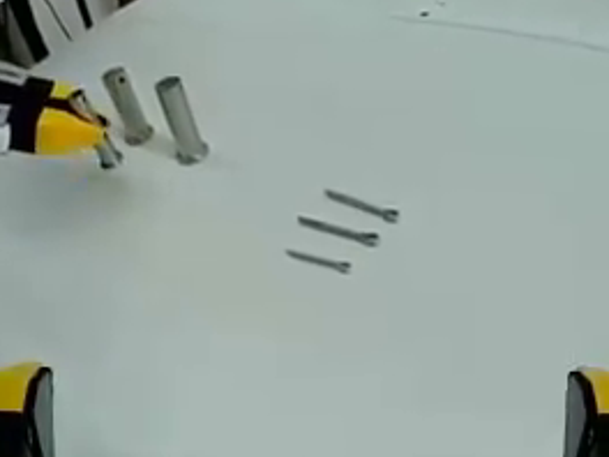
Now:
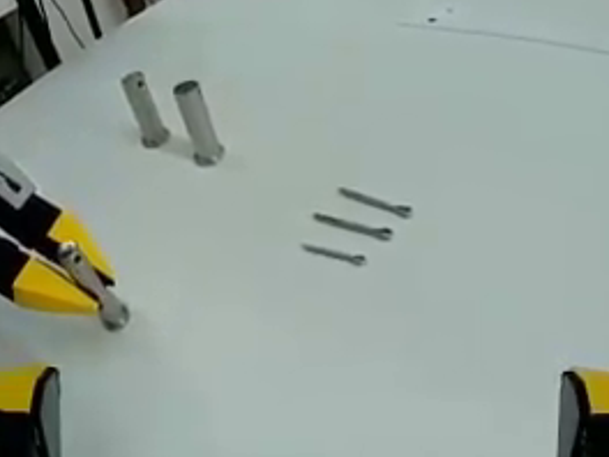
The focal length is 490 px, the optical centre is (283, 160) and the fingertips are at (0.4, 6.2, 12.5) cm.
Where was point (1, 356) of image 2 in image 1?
out of view
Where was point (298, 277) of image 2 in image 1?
[284, 284]
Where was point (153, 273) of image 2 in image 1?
[139, 277]
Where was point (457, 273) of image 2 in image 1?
[447, 280]
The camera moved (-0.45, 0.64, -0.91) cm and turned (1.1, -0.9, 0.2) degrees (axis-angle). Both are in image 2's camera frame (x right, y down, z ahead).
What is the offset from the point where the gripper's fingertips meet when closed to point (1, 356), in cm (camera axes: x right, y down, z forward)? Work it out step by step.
In image 1: out of view, so can't triangulate
Estimated depth ≈ 25.8 cm
Right of the camera ≈ -18.1 cm
Down from the camera ≈ 12.6 cm
Offset = (right, down, depth) − fingertips = (-18.1, 12.6, 25.8) − (0.4, 6.2, 12.5) = (-18.5, 6.4, 13.3) cm
Between the fingers? no
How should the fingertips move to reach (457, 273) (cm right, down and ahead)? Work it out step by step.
In image 1: (447, 280)
Lens distortion: large, but it has little effect on this depth
With the camera's turn undone = (447, 280) rotated by (-1.1, 0.9, -0.2) degrees = (457, 290)
Shift in y = 290 − 273 = 17 px
Pixels from centre = 290 − 160 = 130 px
Depth = (focal length × move down − pixels from centre × move ahead) ÷ shift = (490 × 0.64 − 130 × (-0.91)) ÷ 17 = (313.6 − (-118.3)) ÷ 17 = 431.9 ÷ 17 = 25.4 cm
Right of the camera ≈ 9.6 cm
Down from the camera ≈ 6.2 cm
Offset = (right, down, depth) − fingertips = (9.6, 6.2, 25.4) − (0.4, 6.2, 12.5) = (9.2, 0.0, 12.9) cm
Between the fingers? no
